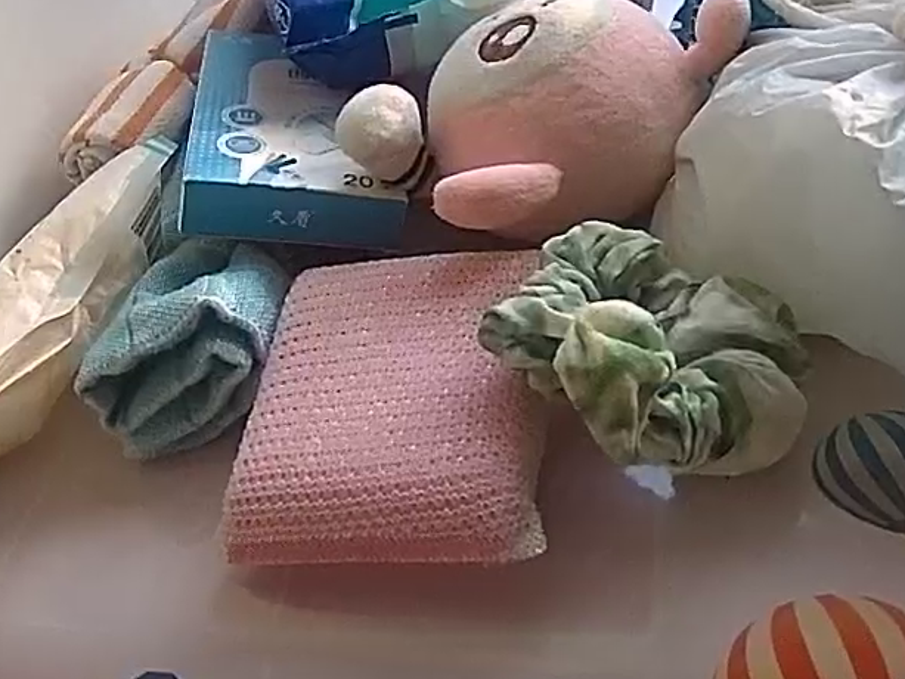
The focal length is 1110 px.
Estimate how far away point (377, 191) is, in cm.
33.1
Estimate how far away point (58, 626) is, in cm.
28.6
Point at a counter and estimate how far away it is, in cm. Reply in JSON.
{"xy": [482, 647], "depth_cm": 26.8}
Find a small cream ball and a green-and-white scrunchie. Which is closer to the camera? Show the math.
Small cream ball: pixel (381, 133), depth ≈ 31.5 cm
Green-and-white scrunchie: pixel (644, 366), depth ≈ 23.9 cm
Compare the depths: 23.9 < 31.5
Closer: green-and-white scrunchie
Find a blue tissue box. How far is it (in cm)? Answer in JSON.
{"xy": [282, 145], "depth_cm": 33.7}
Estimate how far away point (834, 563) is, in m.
0.27
